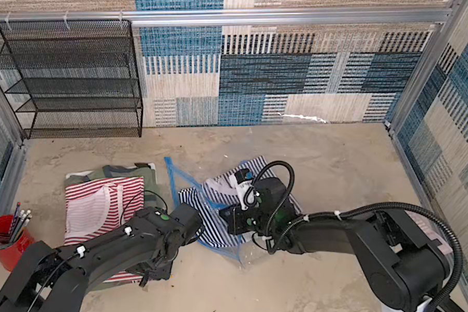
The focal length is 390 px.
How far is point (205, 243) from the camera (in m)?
0.961
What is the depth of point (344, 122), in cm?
126.8
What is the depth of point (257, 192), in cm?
81.6
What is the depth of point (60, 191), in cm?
108.8
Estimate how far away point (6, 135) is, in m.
1.213
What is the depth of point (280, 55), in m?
1.082
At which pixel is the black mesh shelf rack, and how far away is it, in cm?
(66, 75), 111.2 cm
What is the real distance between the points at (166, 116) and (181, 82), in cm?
13.8
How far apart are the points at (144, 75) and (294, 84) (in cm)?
43.9
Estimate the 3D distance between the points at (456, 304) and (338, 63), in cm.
65.8
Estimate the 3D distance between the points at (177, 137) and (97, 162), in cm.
25.8
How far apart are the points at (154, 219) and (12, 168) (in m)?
0.730
